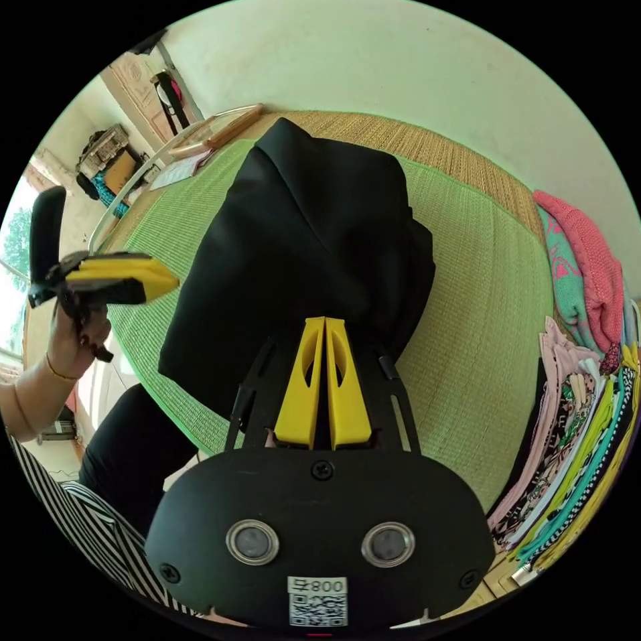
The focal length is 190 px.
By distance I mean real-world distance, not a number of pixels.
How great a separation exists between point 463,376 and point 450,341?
7.2 centimetres

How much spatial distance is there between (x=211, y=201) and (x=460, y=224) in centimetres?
73.5

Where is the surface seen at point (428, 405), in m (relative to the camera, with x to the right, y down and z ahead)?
(0.196, 0.154, 0.287)

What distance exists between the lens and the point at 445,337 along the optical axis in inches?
12.27

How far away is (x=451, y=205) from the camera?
1.250ft

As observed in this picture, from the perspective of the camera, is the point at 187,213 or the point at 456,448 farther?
the point at 187,213

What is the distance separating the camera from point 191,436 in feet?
0.965

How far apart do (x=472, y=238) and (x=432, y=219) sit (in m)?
0.114

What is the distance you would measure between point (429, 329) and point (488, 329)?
0.147 meters

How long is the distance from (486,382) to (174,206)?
43.31 inches

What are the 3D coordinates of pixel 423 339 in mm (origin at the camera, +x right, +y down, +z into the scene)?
(192, 35, 317)

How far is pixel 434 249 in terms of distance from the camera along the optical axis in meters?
0.356

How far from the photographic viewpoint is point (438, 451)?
0.256 meters

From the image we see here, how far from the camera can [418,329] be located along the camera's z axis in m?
0.322

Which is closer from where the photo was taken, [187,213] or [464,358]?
[464,358]

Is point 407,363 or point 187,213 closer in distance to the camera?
point 407,363

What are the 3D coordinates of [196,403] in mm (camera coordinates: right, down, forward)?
(-257, 169, 317)

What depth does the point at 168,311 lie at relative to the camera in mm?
392

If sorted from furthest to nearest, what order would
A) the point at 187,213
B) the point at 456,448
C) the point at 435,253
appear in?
the point at 187,213, the point at 435,253, the point at 456,448

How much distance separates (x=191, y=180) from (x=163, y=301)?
581 mm

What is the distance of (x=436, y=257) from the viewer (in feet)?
1.153

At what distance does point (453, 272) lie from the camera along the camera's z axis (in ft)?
1.111

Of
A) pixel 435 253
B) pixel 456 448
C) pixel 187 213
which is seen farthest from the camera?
pixel 187 213
